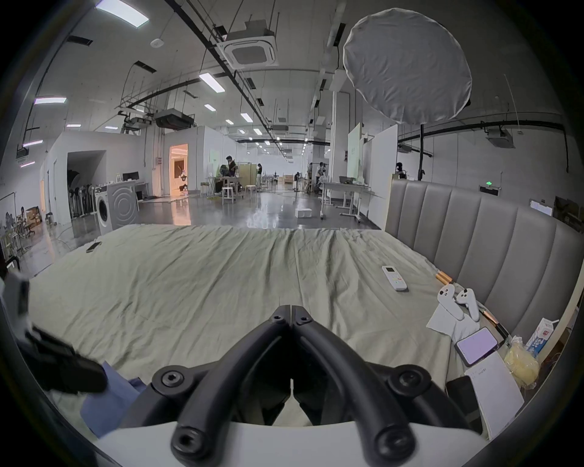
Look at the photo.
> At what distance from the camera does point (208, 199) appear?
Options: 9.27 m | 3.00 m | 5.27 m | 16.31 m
5.27 m
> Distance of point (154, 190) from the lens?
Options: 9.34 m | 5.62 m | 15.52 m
5.62 m
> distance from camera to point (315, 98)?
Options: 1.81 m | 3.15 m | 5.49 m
5.49 m
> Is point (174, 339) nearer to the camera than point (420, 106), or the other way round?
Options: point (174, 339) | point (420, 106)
point (174, 339)
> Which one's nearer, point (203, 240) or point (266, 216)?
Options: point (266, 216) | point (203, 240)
point (203, 240)
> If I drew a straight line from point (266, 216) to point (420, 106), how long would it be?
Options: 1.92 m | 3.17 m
3.17 m
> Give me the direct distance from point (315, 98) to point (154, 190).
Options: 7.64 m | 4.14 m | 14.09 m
7.64 m
